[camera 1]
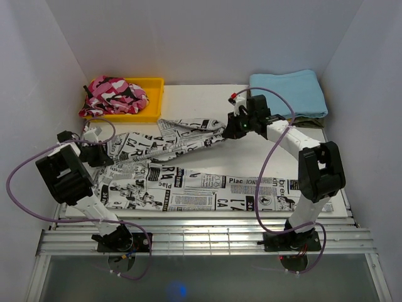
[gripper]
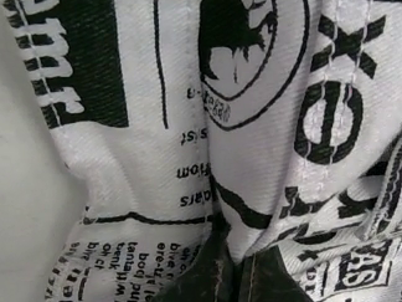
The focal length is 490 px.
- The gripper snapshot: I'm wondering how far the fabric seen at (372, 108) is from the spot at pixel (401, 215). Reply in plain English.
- Estimated: 1.5 inches.
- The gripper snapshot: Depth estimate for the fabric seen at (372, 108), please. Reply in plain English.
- It's about 4.2 inches away.
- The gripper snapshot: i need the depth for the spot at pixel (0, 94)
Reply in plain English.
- I'd say 4.8 inches.
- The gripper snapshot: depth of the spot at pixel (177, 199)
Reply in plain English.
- Depth: 5.1 inches.
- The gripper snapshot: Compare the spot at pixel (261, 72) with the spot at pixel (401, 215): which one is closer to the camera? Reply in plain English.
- The spot at pixel (261, 72), by the look of it.
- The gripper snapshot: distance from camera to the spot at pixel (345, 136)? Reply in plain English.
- Looks like 4.2 inches.
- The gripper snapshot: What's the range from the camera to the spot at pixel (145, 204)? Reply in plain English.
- Close to 5.1 inches.
